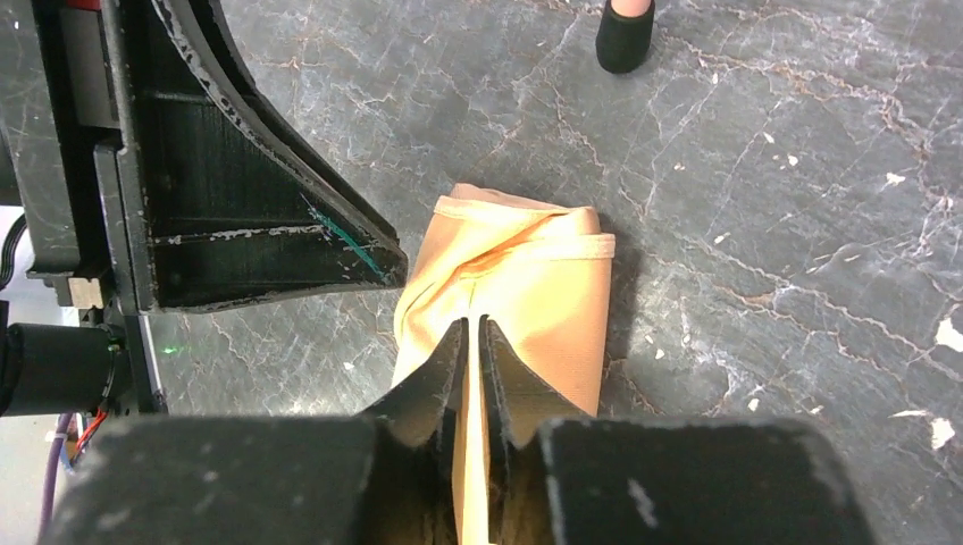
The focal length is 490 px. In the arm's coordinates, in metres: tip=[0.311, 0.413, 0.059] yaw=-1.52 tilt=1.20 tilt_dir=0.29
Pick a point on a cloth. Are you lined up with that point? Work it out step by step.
Cloth: at (512, 263)
Where the gripper would land if lowered vertically: (542, 343)
Offset right in the picture: about 0.000 m
Offset up in the picture: about 0.027 m
Picture right, in the arm's axes = (cos(yaw), sin(yaw)) = (cos(-1.52), sin(-1.52)) = (0.051, -0.999)
Picture up, in the arm's axes = (-sin(yaw), cos(yaw)) = (0.999, 0.051)
Move = offset right * picture right + offset up * picture up = 0.000 * (0.051, -0.999) + 0.027 * (0.999, 0.051) = (0.027, 0.001) m
Target = tip + move = (0.311, 0.413) + (0.027, 0.001) = (0.338, 0.414) m
Distance to move = sqrt(0.027^2 + 0.001^2) = 0.027 m
Lined up (within 0.02 m)? 0.027 >= 0.02, so no
